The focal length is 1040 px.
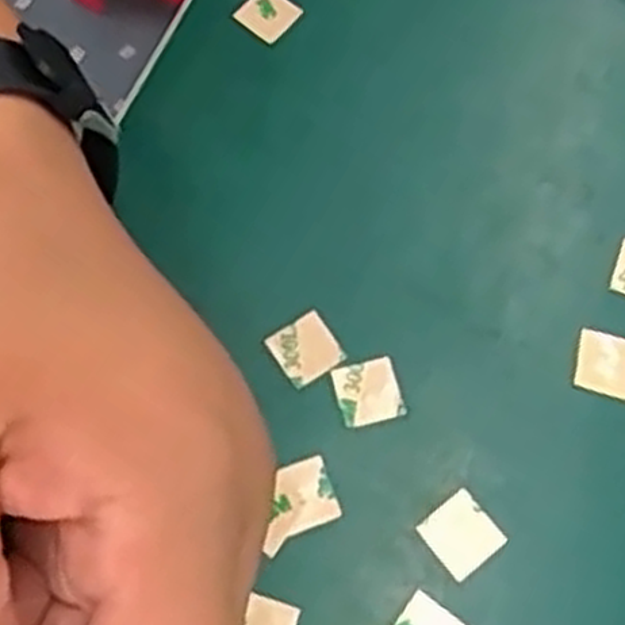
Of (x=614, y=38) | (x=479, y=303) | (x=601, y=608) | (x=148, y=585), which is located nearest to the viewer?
(x=148, y=585)

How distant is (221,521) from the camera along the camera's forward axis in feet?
0.601

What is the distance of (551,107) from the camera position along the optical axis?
29.1cm

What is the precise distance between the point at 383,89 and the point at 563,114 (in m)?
0.051

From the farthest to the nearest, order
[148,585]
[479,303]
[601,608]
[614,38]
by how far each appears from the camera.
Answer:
[614,38], [479,303], [601,608], [148,585]

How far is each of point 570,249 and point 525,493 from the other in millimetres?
65

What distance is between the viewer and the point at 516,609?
0.245 m

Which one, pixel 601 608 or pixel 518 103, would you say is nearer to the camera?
pixel 601 608

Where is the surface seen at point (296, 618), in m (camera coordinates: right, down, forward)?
(-0.004, 0.068, 0.242)

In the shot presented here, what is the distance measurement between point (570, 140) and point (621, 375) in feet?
0.220

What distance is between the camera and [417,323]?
26.8 cm

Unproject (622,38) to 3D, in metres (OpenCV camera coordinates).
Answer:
(0.091, -0.080, 0.299)

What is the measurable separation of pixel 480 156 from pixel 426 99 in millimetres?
24

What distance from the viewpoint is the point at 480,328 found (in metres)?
0.268

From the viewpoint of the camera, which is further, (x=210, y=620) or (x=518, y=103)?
(x=518, y=103)

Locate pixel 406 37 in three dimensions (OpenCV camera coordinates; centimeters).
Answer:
(2.8, -8.2, 30.4)

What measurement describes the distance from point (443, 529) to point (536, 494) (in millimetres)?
24

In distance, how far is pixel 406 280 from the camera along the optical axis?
0.899 ft

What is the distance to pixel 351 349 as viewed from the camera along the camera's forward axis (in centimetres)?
26.5

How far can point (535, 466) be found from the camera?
0.256 meters

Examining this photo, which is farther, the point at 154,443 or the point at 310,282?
the point at 310,282

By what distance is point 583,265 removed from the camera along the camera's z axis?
0.898ft

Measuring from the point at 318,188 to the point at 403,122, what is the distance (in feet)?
0.107
